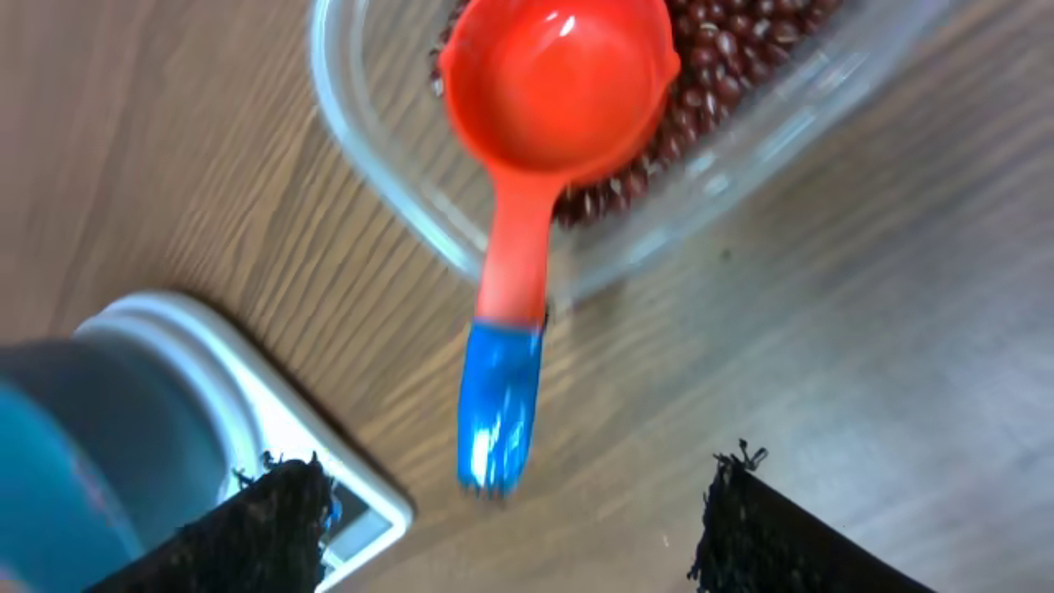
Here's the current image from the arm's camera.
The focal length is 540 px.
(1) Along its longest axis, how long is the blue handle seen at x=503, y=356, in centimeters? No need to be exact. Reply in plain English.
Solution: At its longest, the blue handle seen at x=503, y=356 measures roughly 5 centimeters.
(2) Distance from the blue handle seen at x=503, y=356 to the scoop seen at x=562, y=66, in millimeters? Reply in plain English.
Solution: From the scoop seen at x=562, y=66 to the blue handle seen at x=503, y=356 it is 91 millimeters.
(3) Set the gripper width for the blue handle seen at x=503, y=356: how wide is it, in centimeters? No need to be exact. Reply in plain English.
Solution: The real-world width of the blue handle seen at x=503, y=356 is close to 2 centimeters.
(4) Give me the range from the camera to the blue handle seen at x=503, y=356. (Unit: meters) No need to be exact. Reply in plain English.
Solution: The blue handle seen at x=503, y=356 lies at roughly 0.15 meters from the camera.
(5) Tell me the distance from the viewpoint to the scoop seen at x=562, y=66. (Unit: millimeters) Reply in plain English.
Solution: The scoop seen at x=562, y=66 sits 165 millimeters from the camera.
